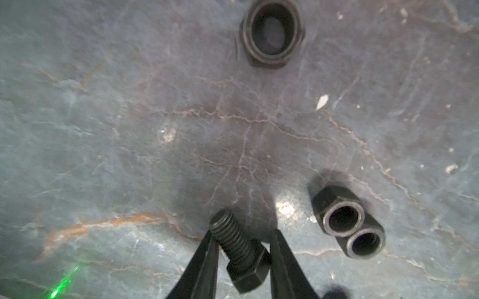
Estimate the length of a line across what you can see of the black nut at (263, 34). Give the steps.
Actual span ≈ 2.2 cm
Edges: (239, 34), (304, 34)
Apparent span = 304 - 239 = 65 px
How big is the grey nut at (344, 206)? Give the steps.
Actual span ≈ 2.1 cm
Edges: (317, 218), (360, 201)
Apparent span = sqrt((360 - 317)^2 + (218 - 201)^2) = 46 px
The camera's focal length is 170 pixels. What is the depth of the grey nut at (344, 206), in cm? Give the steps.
Distance from the camera = focal length * actual span / apparent span = 170 * 2.1 / 46 = 7.8 cm
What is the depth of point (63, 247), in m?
0.096
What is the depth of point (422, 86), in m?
0.075
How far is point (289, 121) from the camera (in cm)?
7.8
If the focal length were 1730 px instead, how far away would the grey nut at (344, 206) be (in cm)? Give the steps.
Distance from the camera = focal length * actual span / apparent span = 1730 * 2.1 / 46 = 79.0 cm
